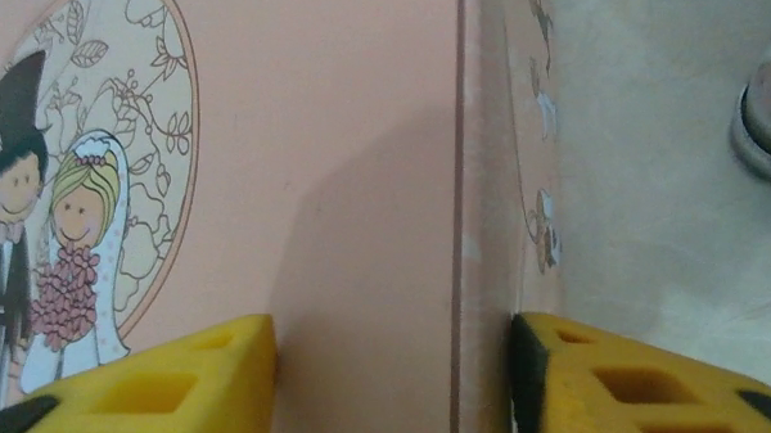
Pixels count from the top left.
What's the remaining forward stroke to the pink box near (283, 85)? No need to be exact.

Roughly 0.04 m ahead of the tips.

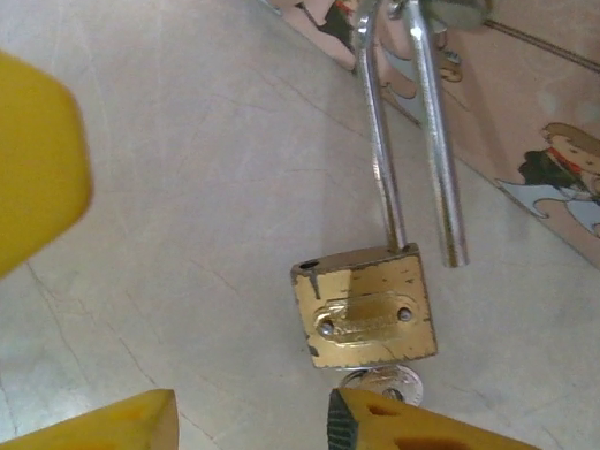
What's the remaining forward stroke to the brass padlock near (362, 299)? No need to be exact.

Roughly 0.02 m ahead of the tips.

